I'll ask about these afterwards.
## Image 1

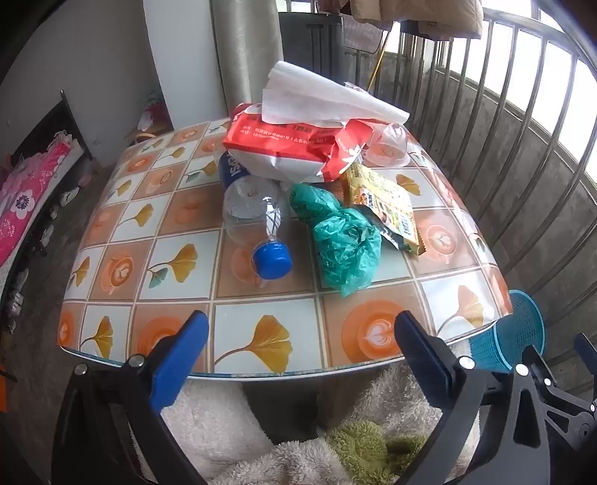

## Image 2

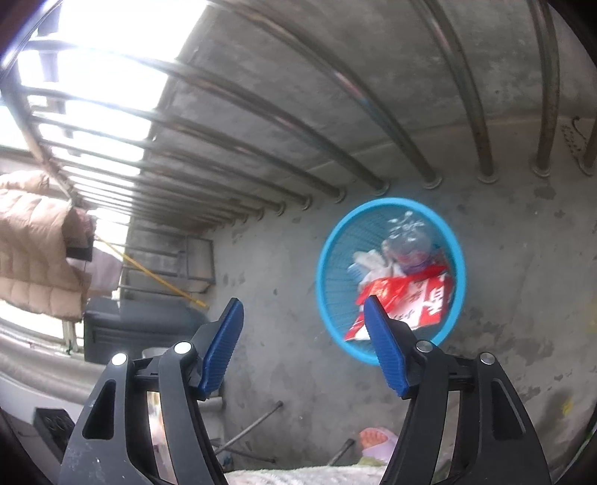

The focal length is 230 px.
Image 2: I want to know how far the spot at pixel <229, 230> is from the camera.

119.3 centimeters

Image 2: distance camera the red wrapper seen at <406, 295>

30.7 centimeters

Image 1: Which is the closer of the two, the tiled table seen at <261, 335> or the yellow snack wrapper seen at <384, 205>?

the tiled table

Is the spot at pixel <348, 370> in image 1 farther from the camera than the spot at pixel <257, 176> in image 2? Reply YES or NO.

NO

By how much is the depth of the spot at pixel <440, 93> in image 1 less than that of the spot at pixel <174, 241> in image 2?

64.3 centimeters

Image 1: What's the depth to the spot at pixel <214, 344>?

18.1 centimeters

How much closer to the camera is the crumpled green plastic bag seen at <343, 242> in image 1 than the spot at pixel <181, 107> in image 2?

24.5 centimeters

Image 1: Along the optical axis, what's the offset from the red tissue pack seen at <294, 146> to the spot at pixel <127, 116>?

84.1 centimeters

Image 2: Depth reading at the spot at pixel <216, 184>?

68.4 centimeters

